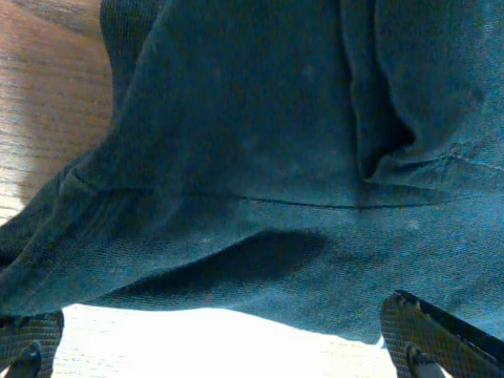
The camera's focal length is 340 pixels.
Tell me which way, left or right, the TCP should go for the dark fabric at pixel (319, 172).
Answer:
right
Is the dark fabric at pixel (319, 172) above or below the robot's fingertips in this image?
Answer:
above
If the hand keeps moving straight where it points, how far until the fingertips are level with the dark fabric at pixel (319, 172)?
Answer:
~3.3 centimeters
